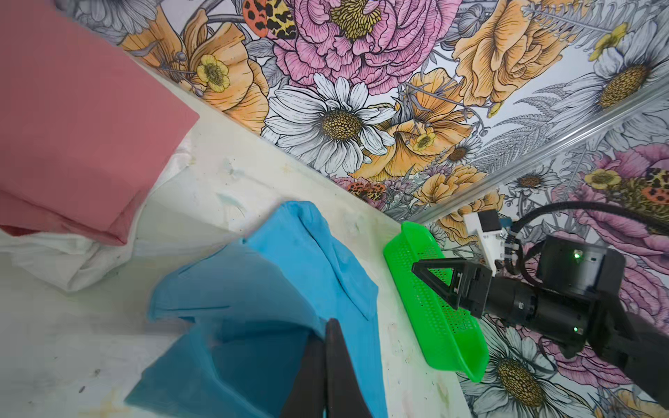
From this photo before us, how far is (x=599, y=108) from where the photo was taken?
653 mm

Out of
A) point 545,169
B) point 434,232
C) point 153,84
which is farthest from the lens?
point 434,232

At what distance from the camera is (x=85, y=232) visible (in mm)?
203

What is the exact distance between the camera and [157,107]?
30.8 cm

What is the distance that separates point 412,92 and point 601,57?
446mm

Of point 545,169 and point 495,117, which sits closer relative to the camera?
point 495,117

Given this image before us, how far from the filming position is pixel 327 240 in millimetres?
473

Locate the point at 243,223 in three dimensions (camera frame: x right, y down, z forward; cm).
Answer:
(-13.6, 3.1, 37.7)

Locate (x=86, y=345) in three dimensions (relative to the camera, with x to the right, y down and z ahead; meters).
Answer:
(-0.203, 0.113, 0.197)

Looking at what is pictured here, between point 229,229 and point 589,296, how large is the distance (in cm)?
47.7

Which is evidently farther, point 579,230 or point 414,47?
point 579,230

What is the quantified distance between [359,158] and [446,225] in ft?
1.562

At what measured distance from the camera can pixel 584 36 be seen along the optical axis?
50.1cm

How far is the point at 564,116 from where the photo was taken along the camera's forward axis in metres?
0.662

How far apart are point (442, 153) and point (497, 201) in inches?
11.29

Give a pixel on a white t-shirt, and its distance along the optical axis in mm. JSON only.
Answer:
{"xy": [72, 253], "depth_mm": 204}

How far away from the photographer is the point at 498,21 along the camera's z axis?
0.454 m

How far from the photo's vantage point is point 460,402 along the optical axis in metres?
0.601
